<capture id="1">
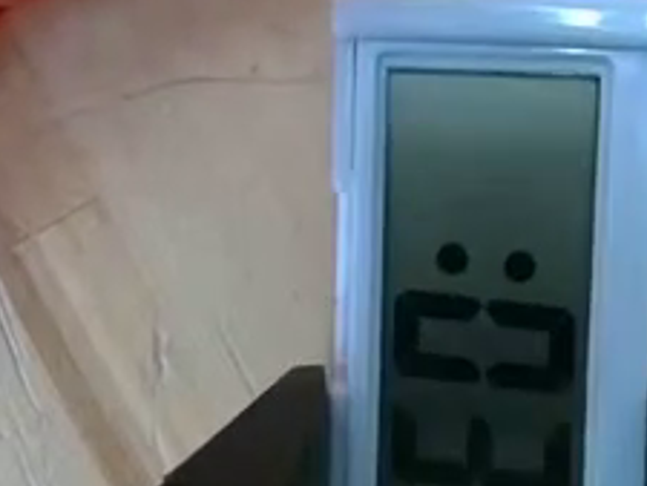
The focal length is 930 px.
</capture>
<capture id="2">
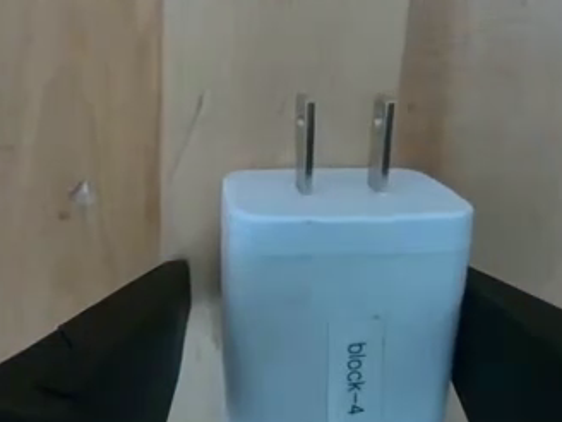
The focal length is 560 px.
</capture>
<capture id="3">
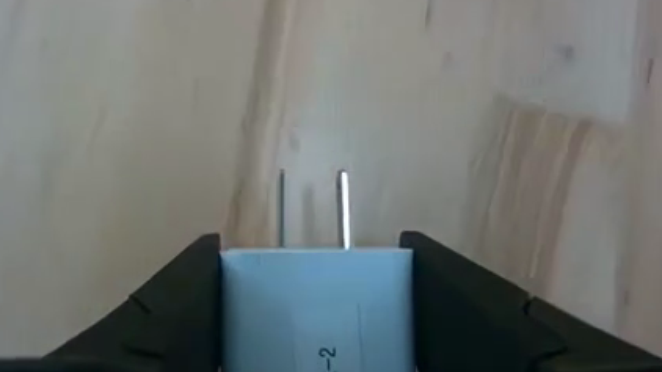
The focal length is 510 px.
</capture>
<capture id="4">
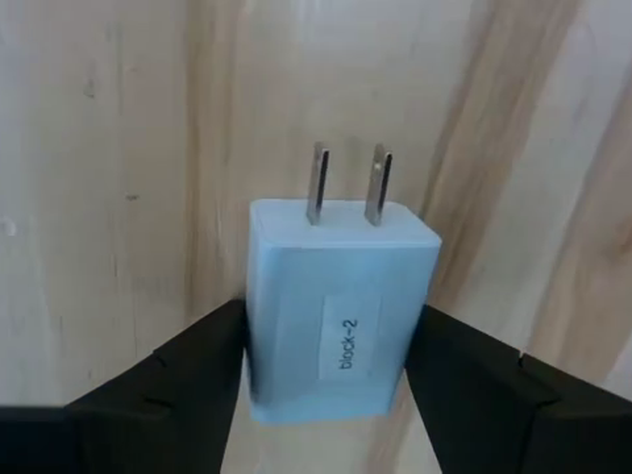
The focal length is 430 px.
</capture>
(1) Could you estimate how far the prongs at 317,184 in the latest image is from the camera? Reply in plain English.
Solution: About 3.2 inches.
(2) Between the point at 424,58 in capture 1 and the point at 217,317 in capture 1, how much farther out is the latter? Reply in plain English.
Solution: Approximately 2.5 inches.
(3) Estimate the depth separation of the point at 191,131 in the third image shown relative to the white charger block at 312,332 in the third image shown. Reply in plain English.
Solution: The point at 191,131 in the third image shown sits 0.8 inches further back.
